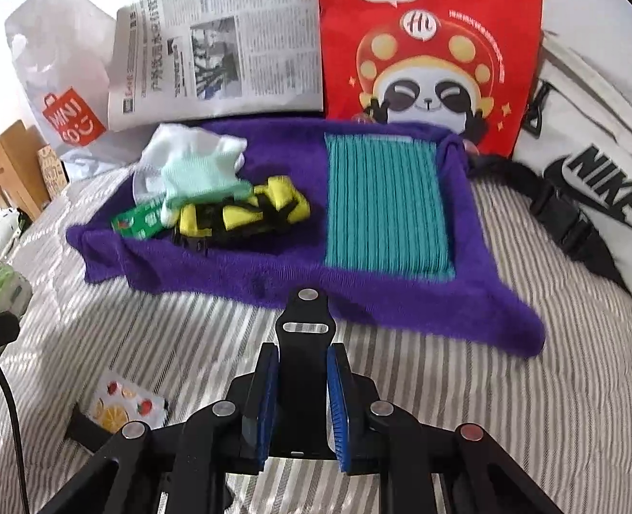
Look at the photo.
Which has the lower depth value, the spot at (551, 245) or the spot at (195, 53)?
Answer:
the spot at (551, 245)
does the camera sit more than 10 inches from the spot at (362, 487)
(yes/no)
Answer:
no
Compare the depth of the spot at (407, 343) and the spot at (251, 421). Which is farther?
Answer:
the spot at (407, 343)
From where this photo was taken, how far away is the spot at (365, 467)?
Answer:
2.5 inches
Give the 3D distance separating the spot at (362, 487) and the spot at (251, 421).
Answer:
3.9 inches
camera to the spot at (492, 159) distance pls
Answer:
11.0 inches
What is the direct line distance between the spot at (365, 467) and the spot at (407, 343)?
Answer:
4.6 inches
